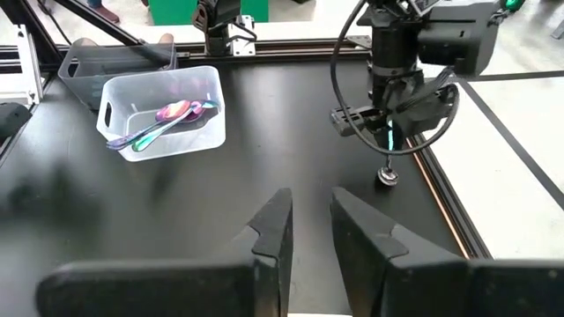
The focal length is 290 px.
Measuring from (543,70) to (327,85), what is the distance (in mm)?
2631

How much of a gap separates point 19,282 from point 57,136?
0.863 feet

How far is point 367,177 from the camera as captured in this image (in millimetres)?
494

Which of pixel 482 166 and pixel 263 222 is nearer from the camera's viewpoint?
pixel 263 222

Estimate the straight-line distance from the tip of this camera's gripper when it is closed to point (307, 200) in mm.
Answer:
357

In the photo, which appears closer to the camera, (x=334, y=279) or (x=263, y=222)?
(x=263, y=222)

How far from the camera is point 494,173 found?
1601 mm

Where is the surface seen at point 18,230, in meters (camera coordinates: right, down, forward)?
(-0.377, 0.103, 0.408)

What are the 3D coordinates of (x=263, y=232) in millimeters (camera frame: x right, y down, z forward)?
(-4, 18, 71)

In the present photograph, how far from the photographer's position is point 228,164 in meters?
0.497

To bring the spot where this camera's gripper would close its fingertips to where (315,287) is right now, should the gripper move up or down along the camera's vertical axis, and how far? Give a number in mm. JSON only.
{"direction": "down", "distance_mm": 153}

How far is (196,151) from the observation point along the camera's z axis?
0.512m

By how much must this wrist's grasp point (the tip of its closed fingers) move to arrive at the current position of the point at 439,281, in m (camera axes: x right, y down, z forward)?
(0.014, 0.001, -0.065)

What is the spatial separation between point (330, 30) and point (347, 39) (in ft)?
0.228

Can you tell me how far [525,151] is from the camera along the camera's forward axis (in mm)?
1716

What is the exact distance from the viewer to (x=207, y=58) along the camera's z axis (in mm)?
671

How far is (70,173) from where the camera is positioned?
471mm

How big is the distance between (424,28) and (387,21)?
0.138 feet

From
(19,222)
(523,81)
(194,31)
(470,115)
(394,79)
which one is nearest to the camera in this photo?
(394,79)

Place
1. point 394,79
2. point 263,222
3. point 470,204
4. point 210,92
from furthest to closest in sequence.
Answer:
1. point 470,204
2. point 210,92
3. point 394,79
4. point 263,222

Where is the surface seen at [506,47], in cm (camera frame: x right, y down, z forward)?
(198.4, -98.1, 249.5)

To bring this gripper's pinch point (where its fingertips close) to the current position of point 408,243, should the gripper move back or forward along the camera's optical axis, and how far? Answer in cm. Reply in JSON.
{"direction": "back", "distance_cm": 4.4}

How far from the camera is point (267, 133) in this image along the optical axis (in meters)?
0.546

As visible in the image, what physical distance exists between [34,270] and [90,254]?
0.066 m

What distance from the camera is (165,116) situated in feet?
1.699

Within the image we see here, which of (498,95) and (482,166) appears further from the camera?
(498,95)

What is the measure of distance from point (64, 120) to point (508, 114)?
240.8cm
